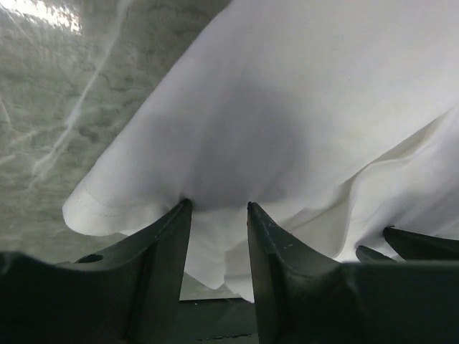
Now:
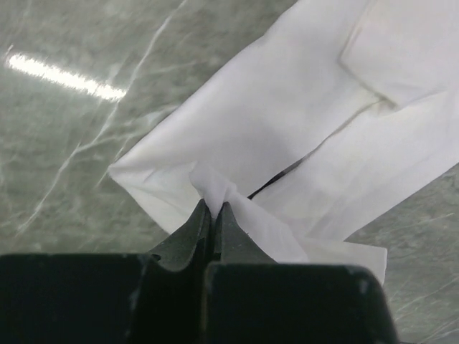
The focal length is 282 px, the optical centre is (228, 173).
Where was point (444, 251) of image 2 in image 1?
out of view
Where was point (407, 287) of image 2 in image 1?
out of view
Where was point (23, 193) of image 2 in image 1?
[33, 78]
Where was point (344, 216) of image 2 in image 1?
out of view
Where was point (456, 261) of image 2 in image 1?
out of view
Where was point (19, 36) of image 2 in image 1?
out of view
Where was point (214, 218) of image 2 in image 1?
on the gripper
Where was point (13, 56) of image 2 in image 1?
out of view
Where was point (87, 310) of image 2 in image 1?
on the gripper
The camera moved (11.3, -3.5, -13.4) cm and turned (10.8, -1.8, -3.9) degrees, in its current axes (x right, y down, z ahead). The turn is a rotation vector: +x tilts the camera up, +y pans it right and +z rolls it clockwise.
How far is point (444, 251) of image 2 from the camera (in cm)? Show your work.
Match in image 1: out of view, so can't triangulate
Estimated depth ≈ 37.8 cm
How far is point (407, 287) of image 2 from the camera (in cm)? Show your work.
Match in image 1: out of view, so can't triangulate
Estimated depth ≈ 40.7 cm
